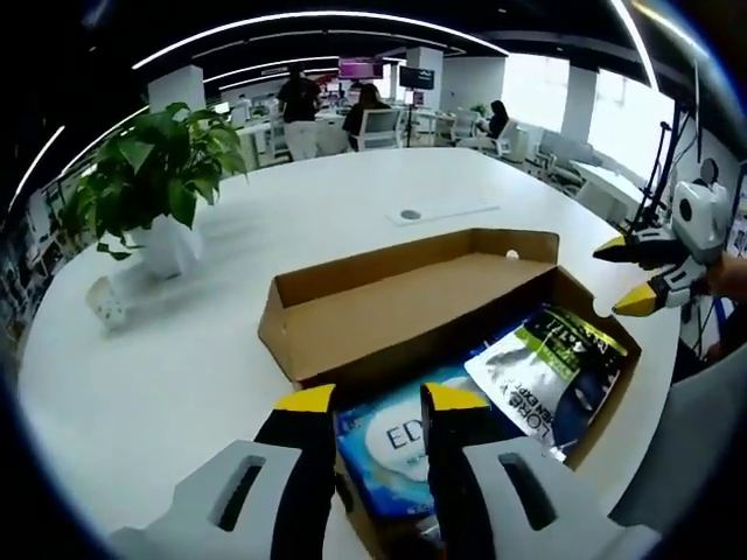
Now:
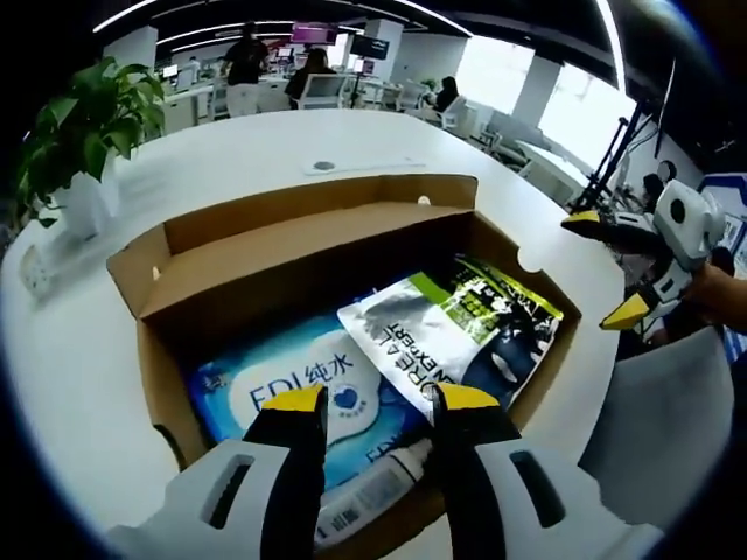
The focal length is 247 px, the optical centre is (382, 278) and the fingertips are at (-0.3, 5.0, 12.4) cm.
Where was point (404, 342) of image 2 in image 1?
[515, 385]
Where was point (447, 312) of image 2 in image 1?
[542, 358]
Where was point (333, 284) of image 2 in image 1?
[451, 339]
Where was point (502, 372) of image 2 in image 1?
[582, 403]
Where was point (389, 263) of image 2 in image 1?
[496, 319]
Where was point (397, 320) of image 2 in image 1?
[508, 367]
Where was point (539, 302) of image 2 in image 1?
[609, 342]
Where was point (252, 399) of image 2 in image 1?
[389, 437]
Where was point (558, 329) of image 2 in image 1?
[623, 364]
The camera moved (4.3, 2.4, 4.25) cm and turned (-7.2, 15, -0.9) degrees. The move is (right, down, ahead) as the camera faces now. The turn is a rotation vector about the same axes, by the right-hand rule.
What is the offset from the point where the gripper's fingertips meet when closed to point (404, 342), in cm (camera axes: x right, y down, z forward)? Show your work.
Match in image 1: (515, 385)
Lens distortion: too large to triangulate
Estimated depth ≈ 14.7 cm
Right of the camera = (x − centre x) × depth ÷ focal length = (404 − 382) × 14.7 ÷ 247 = 1.3 cm
Down from the camera = (y − centre y) × depth ÷ focal length = (342 − 278) × 14.7 ÷ 247 = 3.8 cm
Offset = (right, down, depth) − fingertips = (1.3, 3.8, 14.7) − (-0.3, 5.0, 12.4) = (1.6, -1.2, 2.3) cm
Would the fingertips close on that exact spot? no
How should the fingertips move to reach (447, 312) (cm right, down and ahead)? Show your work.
Match in image 1: (542, 358)
Lens distortion: too large to triangulate
Estimated depth ≈ 17.0 cm
Right of the camera ≈ 4.7 cm
Down from the camera ≈ 2.4 cm
Offset = (right, down, depth) − fingertips = (4.7, 2.4, 17.0) − (-0.3, 5.0, 12.4) = (5.0, -2.6, 4.6) cm
Would the fingertips close on that exact spot? no
